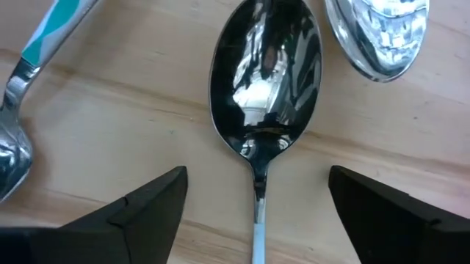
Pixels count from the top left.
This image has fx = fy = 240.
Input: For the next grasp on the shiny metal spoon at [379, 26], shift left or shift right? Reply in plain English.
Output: Relative to the end effector, the shiny metal spoon at [379, 26] falls on the right.
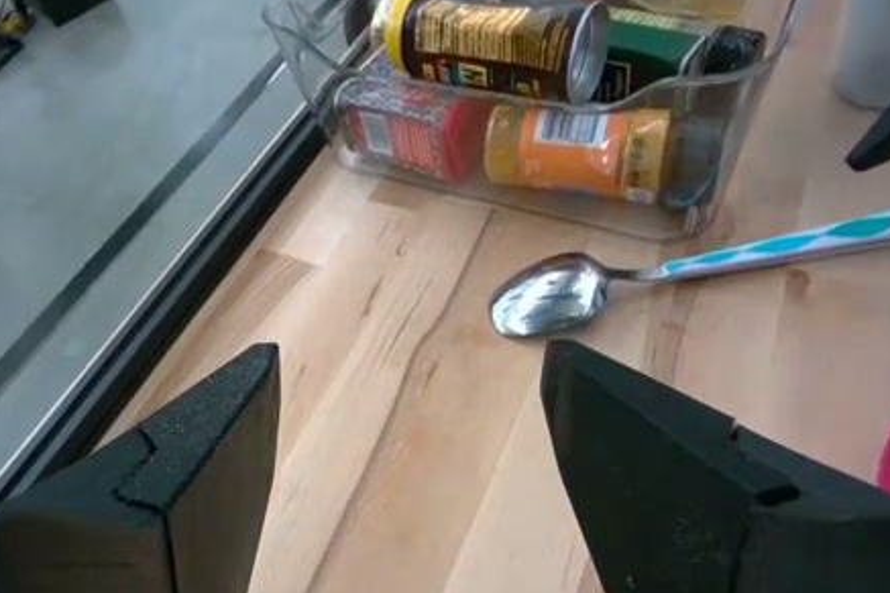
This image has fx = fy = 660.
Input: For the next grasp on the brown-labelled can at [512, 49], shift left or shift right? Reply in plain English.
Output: Relative to the end effector, the brown-labelled can at [512, 49] falls on the right.
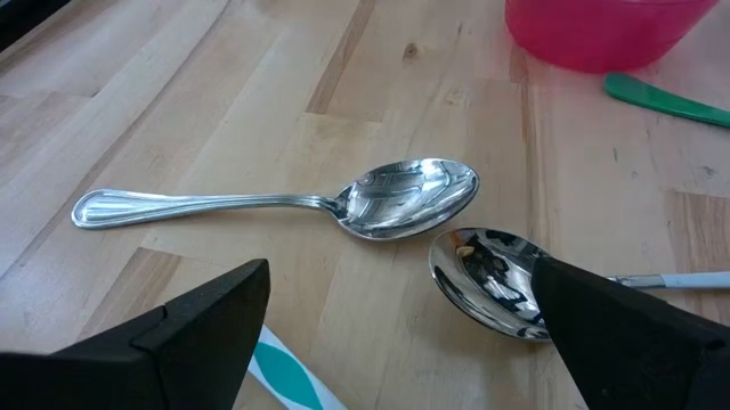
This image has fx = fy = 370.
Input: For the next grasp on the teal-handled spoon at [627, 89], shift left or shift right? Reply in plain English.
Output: Relative to the end effector, the teal-handled spoon at [627, 89] falls on the right.
